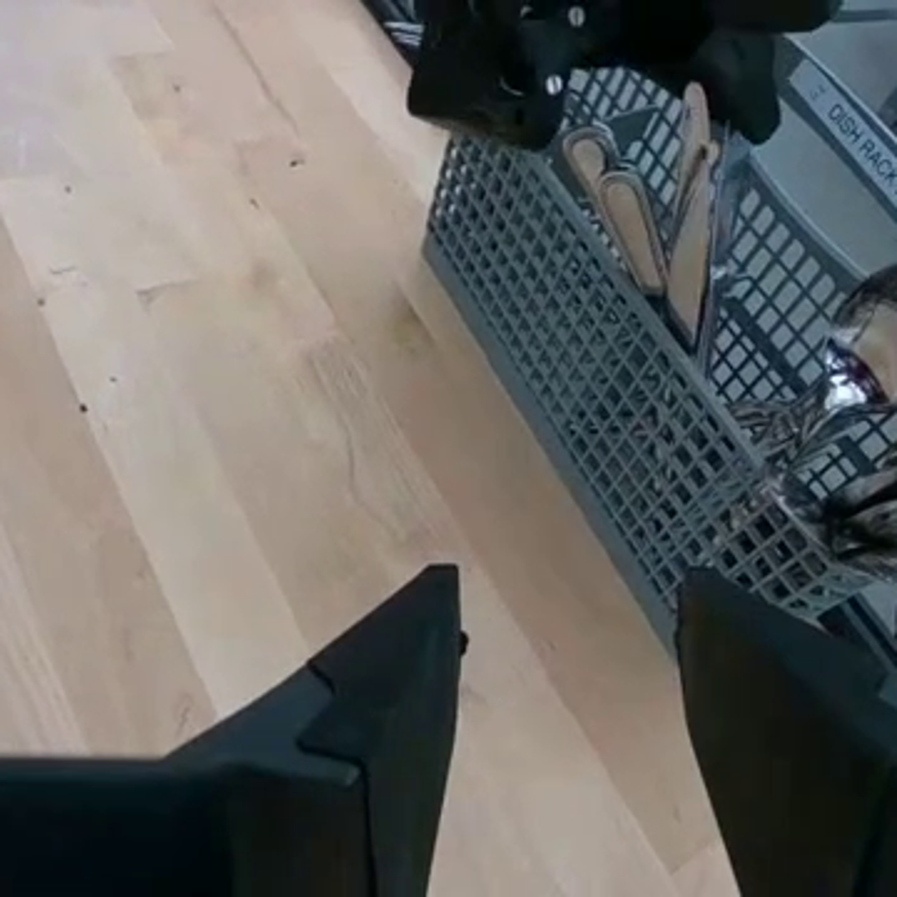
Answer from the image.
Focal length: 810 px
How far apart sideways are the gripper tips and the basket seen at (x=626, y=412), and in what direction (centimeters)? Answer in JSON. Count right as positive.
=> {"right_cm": 5}
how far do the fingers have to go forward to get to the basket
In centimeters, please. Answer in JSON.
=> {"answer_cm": 27}
